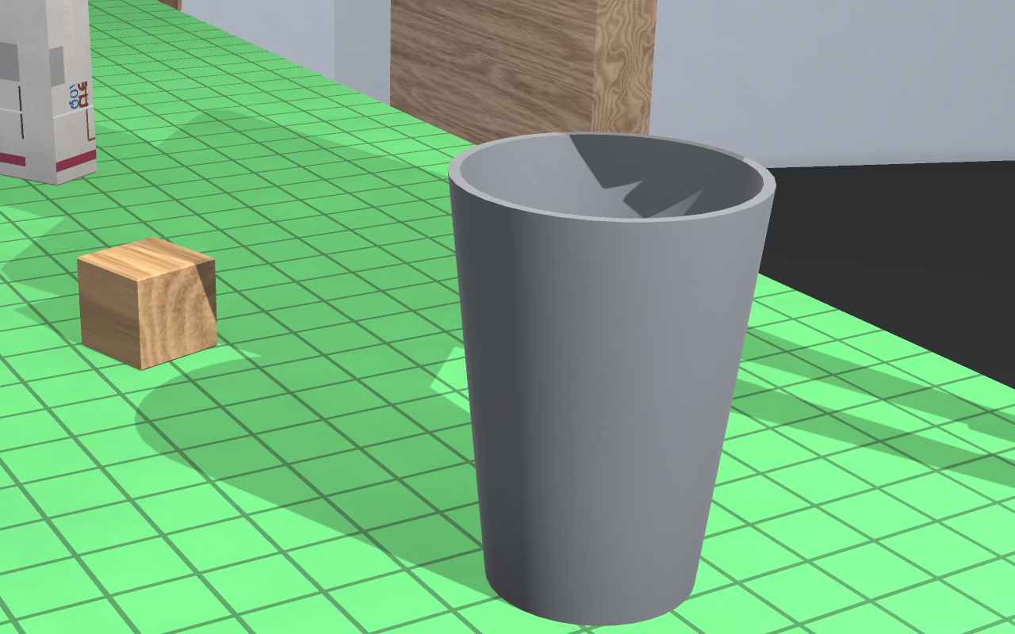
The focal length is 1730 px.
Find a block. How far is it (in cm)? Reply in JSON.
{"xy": [147, 302], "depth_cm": 59.0}
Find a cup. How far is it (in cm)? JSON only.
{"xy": [602, 358], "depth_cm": 41.2}
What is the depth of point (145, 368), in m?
0.598
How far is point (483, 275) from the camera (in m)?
0.420
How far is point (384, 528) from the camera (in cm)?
49.4
